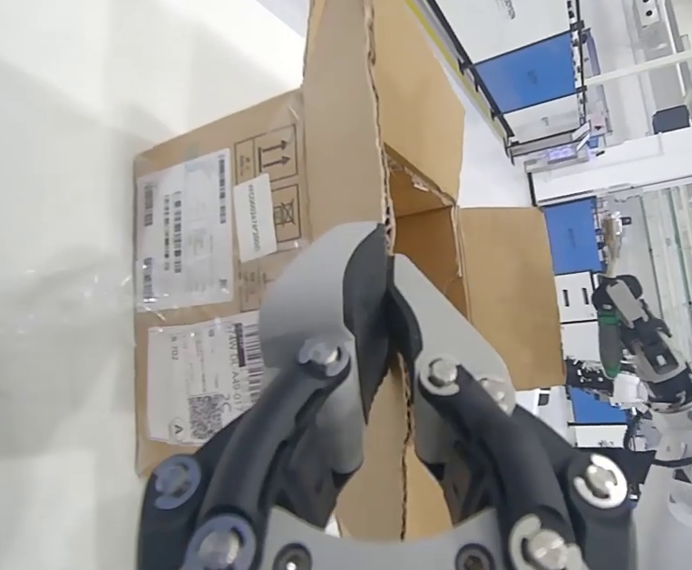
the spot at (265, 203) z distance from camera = 25.6 cm
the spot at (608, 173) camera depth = 489.3 cm
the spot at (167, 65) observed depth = 36.9 cm
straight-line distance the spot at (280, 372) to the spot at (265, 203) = 18.1 cm
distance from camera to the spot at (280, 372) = 9.1 cm
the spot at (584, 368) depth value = 221.9 cm
